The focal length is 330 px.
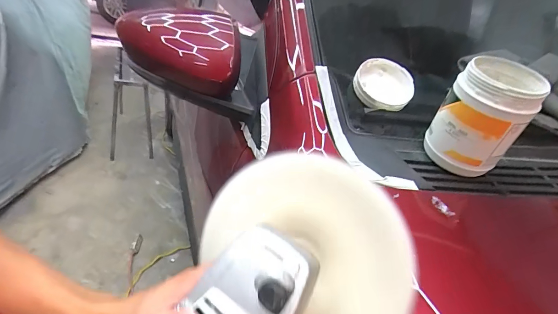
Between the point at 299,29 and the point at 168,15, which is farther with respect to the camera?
the point at 299,29

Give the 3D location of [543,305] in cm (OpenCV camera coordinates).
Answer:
(45.7, 25.6, 57.3)

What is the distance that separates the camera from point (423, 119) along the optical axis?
0.536 meters

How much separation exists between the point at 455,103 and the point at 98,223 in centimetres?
171.6

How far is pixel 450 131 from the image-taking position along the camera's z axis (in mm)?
440

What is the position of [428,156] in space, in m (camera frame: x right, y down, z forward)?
(0.223, 0.000, 0.493)

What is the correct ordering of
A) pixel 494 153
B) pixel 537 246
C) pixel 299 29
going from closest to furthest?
pixel 494 153, pixel 537 246, pixel 299 29

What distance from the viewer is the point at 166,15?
63.4 centimetres

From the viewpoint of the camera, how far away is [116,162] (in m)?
2.036

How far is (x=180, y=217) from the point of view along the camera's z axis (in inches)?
69.68

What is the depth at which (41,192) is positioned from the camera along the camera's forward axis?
165.7cm

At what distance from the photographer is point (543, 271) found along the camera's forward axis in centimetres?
57.0

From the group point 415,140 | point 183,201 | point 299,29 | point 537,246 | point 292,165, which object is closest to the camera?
point 292,165

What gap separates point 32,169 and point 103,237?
0.497m

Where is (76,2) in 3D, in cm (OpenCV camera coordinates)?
(-120.9, -92.0, 197.7)

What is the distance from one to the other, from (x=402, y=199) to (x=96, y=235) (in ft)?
5.270

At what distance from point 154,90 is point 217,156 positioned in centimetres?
215.5

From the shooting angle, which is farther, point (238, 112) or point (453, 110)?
point (238, 112)

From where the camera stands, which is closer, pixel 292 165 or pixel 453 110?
pixel 292 165

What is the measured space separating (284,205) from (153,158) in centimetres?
201.8

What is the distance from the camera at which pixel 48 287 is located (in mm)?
294

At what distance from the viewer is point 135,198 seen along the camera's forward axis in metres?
1.837

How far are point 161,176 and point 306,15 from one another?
1.209 metres
